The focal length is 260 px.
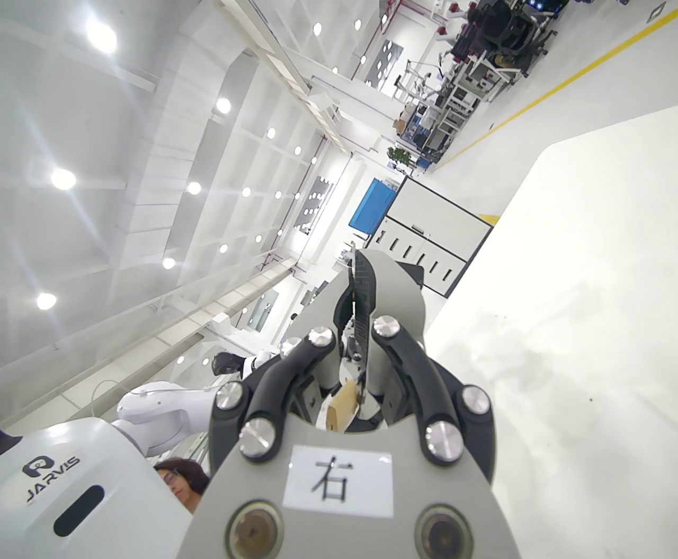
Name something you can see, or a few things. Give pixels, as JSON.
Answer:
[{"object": "thin flat metal key", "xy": [354, 249]}]

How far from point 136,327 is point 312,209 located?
182.27 inches

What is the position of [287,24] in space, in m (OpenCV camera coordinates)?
(-0.841, -3.757, 3.656)

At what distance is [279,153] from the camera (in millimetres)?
5333

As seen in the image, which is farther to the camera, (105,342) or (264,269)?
(264,269)

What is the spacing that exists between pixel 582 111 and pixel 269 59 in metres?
3.921

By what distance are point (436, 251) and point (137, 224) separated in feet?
11.876

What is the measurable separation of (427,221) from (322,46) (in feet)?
15.716

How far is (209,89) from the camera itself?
3.014 meters

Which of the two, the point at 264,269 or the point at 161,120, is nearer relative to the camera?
the point at 161,120

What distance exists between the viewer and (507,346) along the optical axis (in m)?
0.365

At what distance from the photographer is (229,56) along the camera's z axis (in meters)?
3.007

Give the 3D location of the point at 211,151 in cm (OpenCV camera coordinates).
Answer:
(-198.9, -176.6, 375.5)

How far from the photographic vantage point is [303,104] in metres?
5.310

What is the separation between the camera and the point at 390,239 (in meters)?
2.185

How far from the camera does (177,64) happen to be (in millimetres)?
2510

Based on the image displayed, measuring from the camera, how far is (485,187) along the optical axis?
3.053m

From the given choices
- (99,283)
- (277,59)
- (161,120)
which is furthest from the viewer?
(277,59)
